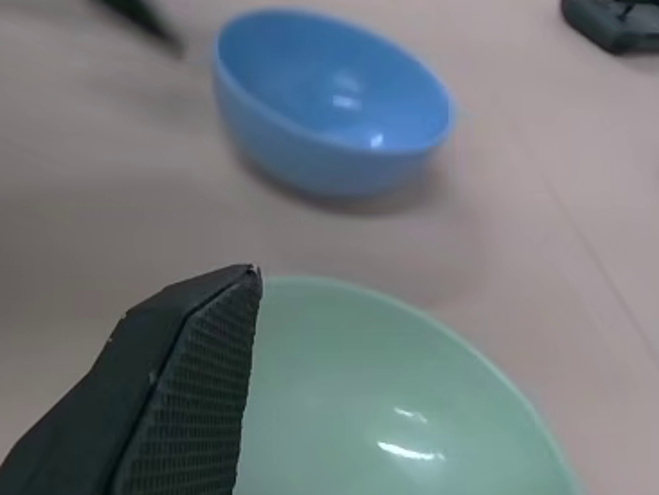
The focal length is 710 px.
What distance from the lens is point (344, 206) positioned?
0.374m

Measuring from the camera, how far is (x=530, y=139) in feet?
1.618

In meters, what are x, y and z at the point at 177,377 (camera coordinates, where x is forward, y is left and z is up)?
(0.073, 0.015, -0.013)

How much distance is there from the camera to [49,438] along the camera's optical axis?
6.7 centimetres

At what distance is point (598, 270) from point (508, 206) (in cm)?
6.6

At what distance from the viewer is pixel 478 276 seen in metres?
0.370

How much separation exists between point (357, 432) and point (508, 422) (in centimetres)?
6.0

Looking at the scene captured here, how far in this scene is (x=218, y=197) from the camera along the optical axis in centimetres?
34.9

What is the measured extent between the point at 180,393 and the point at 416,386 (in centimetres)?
20.9

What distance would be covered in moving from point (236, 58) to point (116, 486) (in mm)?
336

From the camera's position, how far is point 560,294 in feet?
1.254

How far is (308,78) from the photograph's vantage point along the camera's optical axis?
418mm

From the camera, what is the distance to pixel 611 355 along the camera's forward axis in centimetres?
35.9

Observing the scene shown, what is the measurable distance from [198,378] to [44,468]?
0.019 metres

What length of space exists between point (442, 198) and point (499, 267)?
54 millimetres

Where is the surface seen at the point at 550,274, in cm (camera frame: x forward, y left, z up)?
(39.1, -12.4, -1.5)

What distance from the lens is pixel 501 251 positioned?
39.2 centimetres

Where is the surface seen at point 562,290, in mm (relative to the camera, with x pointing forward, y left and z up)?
(386, -130, -24)
